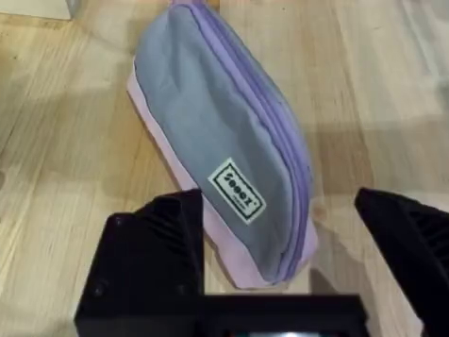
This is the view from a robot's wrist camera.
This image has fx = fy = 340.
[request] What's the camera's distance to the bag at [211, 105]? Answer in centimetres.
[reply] Estimated at 21.8 centimetres.
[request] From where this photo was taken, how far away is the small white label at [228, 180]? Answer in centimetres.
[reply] The camera is 21.7 centimetres from the small white label at [228, 180].
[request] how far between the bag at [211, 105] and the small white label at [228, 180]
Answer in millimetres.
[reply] Looks like 49 millimetres.
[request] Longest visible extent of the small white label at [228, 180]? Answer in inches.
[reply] around 1.5 inches
